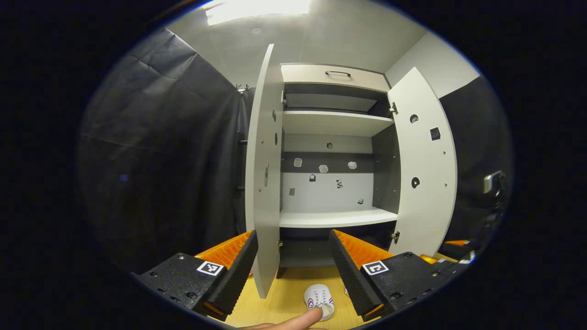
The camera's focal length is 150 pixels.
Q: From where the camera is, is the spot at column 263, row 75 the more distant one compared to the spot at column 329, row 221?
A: No
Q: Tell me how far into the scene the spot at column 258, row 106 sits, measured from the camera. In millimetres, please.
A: The estimated depth of the spot at column 258, row 106 from the camera is 239 millimeters.
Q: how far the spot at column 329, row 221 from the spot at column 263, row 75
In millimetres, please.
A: In the real scene, the spot at column 329, row 221 and the spot at column 263, row 75 are separated by 547 millimeters, point to point.
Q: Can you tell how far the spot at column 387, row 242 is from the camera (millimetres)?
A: The depth of the spot at column 387, row 242 is 474 millimeters.
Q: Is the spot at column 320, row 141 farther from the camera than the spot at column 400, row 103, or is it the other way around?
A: Between the spot at column 400, row 103 and the spot at column 320, row 141, the one that lies farther from the camera is the spot at column 320, row 141.
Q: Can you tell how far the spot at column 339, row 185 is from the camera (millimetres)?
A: The depth of the spot at column 339, row 185 is 756 millimeters.
